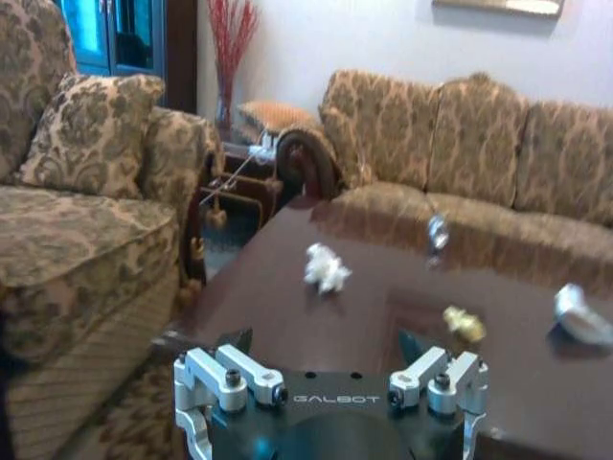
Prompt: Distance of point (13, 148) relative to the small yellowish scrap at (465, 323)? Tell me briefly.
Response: ~144.4 cm

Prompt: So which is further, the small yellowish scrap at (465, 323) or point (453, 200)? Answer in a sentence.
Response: That would be point (453, 200).

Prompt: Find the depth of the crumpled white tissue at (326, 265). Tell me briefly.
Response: Estimated at 59.5 cm.

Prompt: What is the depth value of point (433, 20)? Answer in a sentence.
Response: I'd say 212.9 cm.

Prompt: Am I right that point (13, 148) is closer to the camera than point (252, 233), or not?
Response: Yes.

